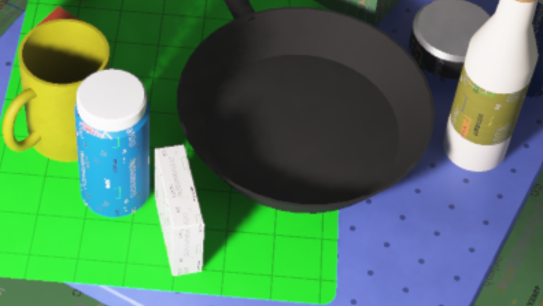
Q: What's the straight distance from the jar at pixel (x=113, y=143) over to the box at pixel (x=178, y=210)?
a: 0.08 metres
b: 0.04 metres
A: a: 0.08 metres
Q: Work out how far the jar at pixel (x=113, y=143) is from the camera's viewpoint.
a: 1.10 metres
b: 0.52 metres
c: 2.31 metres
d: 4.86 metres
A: a: 1.10 metres
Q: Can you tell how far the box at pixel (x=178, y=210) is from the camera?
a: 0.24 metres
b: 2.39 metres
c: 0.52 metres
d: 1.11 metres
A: d: 1.11 metres
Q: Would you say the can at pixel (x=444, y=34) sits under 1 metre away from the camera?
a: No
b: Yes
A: a: No
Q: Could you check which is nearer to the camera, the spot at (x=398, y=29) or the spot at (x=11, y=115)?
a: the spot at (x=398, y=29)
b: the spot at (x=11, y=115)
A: b: the spot at (x=11, y=115)
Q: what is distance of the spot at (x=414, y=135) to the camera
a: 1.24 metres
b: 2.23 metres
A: a: 1.24 metres
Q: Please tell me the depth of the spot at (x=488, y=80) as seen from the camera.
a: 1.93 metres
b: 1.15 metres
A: b: 1.15 metres
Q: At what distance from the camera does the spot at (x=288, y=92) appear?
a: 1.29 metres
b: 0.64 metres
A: a: 1.29 metres
